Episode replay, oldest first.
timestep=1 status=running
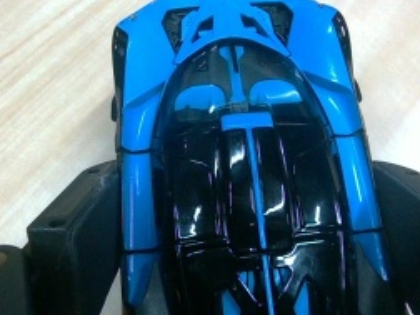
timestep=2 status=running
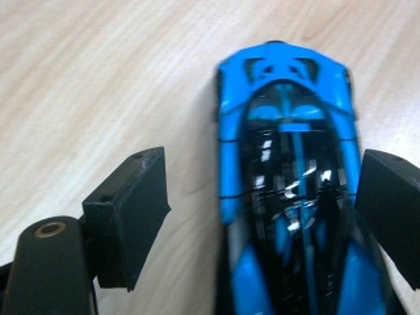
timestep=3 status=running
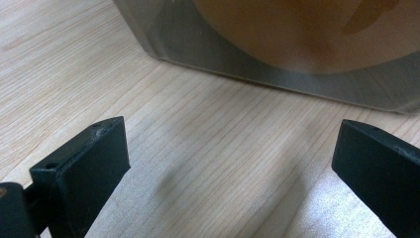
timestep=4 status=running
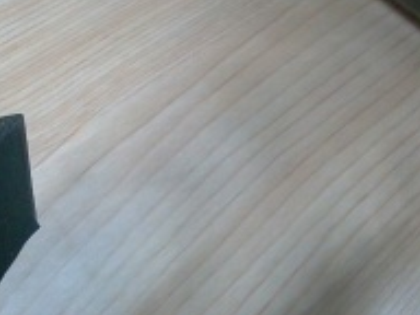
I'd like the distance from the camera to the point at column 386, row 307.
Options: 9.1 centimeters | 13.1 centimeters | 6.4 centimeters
13.1 centimeters
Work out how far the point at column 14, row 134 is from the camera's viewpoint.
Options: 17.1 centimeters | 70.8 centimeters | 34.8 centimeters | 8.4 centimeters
8.4 centimeters
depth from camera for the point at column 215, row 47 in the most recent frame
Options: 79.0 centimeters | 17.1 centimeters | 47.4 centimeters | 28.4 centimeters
17.1 centimeters
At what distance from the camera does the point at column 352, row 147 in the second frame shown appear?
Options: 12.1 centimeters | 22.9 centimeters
12.1 centimeters
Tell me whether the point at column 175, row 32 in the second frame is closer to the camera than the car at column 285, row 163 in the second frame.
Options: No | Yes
No
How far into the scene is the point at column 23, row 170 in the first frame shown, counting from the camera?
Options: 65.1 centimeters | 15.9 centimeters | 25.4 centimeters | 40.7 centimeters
15.9 centimeters
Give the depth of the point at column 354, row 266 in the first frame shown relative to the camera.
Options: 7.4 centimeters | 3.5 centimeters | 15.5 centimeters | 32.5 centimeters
7.4 centimeters
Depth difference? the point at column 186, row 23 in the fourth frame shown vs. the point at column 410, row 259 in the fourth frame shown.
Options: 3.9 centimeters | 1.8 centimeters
3.9 centimeters
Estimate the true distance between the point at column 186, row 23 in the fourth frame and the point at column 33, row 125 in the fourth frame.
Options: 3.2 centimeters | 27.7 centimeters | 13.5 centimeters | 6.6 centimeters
6.6 centimeters
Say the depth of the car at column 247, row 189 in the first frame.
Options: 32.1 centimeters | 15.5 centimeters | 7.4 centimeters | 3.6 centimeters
7.4 centimeters
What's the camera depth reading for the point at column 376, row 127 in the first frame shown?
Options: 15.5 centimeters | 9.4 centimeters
15.5 centimeters
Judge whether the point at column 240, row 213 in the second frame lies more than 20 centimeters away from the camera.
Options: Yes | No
No
